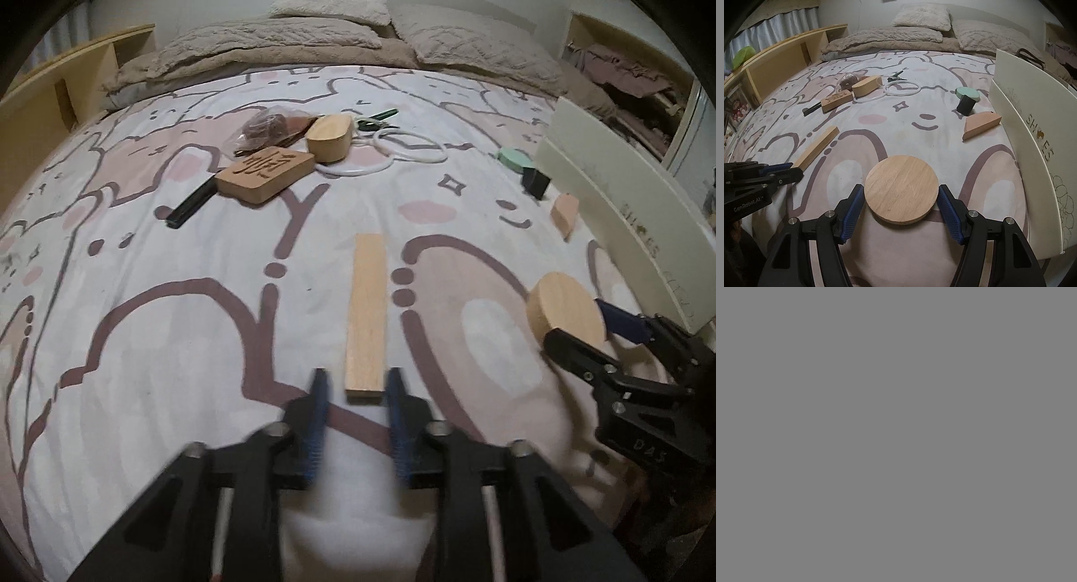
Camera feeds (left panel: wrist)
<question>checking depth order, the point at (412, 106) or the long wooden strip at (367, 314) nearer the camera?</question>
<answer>the long wooden strip at (367, 314)</answer>
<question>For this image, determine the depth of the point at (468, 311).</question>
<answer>approximately 15.1 cm</answer>
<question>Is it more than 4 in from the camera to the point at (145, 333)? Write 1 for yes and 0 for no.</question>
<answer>1</answer>
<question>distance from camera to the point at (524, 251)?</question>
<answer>approximately 18.3 cm</answer>
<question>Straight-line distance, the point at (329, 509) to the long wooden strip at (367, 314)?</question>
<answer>approximately 9.3 cm</answer>
